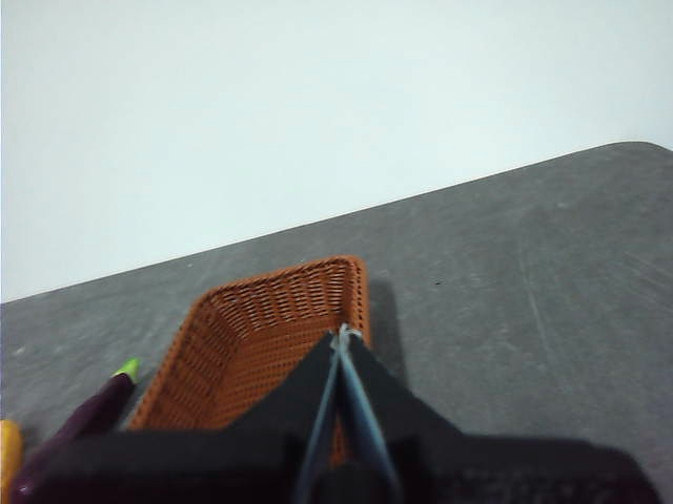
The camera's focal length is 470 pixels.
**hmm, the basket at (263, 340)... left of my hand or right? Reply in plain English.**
To grasp the basket, the jaws have to slide left.

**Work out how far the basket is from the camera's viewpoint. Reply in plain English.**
From the lens, the basket is about 51 cm away.

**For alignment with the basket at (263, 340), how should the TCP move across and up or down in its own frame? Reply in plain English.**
In the gripper's frame, pointing the fingers straight at the basket at (263, 340) calls for a shift of 9 cm to the left and 20 cm down.

